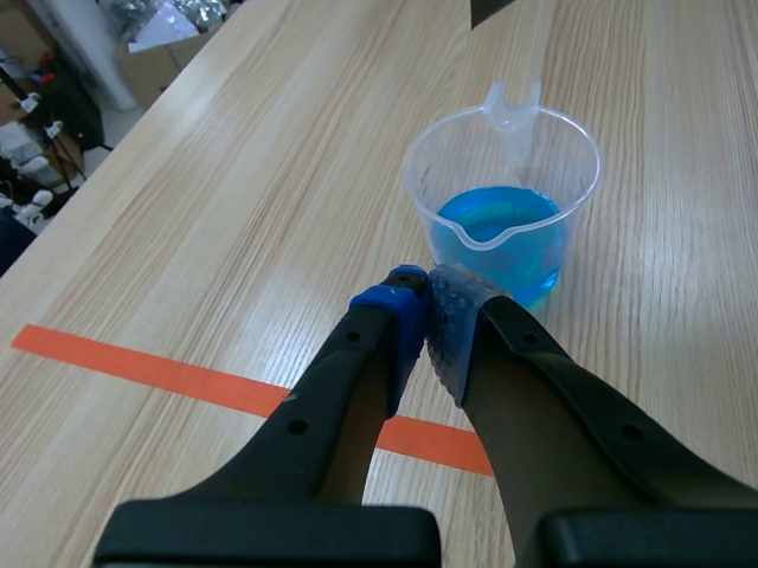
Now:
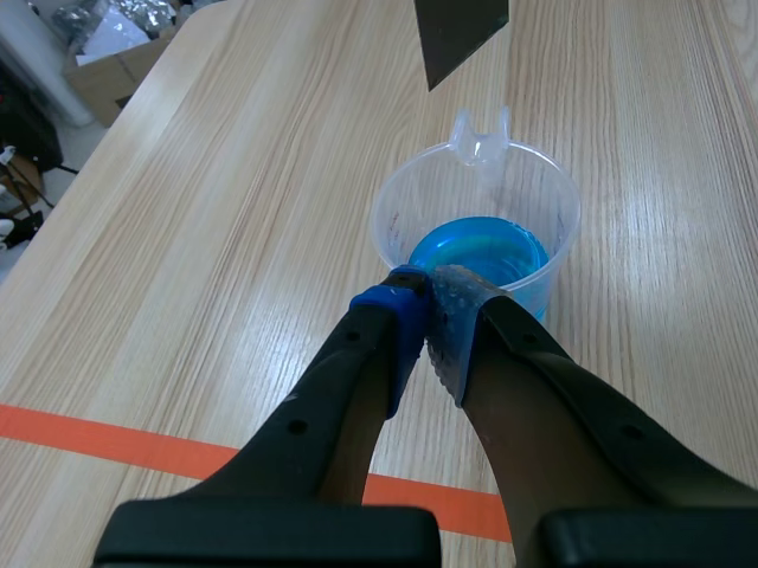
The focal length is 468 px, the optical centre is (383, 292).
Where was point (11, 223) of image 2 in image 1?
[50, 194]
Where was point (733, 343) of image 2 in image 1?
[740, 319]
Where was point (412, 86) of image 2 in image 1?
[452, 71]
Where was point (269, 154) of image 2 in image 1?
[308, 125]
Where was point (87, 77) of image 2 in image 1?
[135, 64]
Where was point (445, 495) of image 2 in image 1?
[450, 435]
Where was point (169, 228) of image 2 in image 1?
[209, 185]
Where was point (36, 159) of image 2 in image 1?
[81, 135]
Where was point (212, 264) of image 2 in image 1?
[246, 218]
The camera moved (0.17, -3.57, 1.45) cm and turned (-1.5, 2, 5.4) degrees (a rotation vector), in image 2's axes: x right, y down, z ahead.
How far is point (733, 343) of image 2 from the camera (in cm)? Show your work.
Same point in image 1: (740, 319)
Lens distortion: small
With the camera's turn undone = (740, 319) rotated by (1.5, -2, -5.4) degrees = (715, 274)
Shift in y = 274 - 343 = -69 px
Pixels from centre = 274 - 292 = -18 px
Depth = (focal length * move down - pixels from centre * move ahead) / shift = (468 * (-3.57) - (-18) * 1.45) / (-69) = (-1670.76 - (-26.1)) / (-69) = -1644.66 / (-69) = 23.8 cm
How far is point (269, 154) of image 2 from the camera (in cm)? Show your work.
Same point in image 1: (308, 125)
Lens distortion: small
With the camera's turn undone = (308, 125) rotated by (1.5, -2, -5.4) degrees = (274, 119)
Shift in y = 119 - 154 = -35 px
Pixels from centre = 119 - 292 = -173 px
Depth = (focal length * move down - pixels from centre * move ahead) / shift = (468 * (-3.57) - (-173) * 1.45) / (-35) = (-1670.76 - (-250.85)) / (-35) = -1419.91 / (-35) = 40.6 cm
